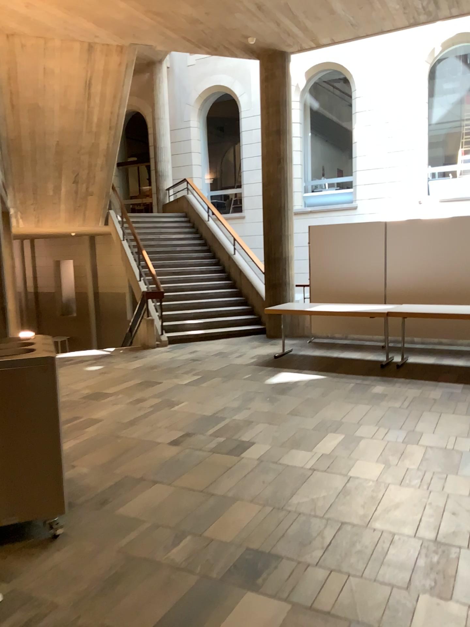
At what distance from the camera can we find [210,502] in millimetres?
3166

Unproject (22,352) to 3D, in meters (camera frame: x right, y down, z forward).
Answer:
(-1.23, 0.27, 3.01)

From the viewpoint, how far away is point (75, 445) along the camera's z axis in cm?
416

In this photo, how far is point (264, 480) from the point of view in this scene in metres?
3.45

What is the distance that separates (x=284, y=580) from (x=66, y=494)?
1591 mm

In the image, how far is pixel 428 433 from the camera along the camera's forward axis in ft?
13.6

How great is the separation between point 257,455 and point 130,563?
1.48m

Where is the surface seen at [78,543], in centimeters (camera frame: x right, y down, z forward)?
(-82, 125, 274)

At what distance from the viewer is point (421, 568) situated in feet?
8.03

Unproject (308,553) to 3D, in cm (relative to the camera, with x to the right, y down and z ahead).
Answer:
(37, 124, 260)

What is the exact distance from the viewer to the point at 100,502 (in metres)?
3.20

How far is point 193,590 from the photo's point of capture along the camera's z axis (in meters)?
2.34

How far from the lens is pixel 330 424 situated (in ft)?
14.6

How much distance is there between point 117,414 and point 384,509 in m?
2.77

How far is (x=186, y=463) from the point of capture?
12.3ft
